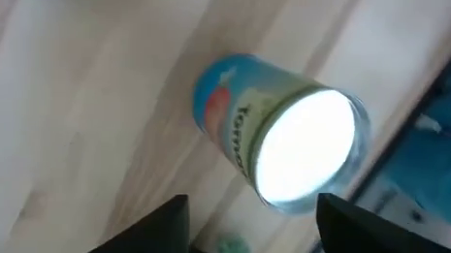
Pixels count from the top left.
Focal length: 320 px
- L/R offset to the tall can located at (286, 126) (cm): 2 right
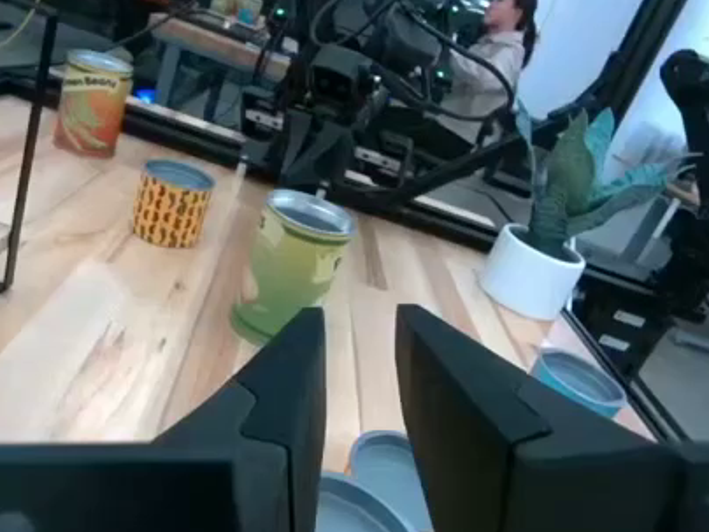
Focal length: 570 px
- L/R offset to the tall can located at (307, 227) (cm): 1 left
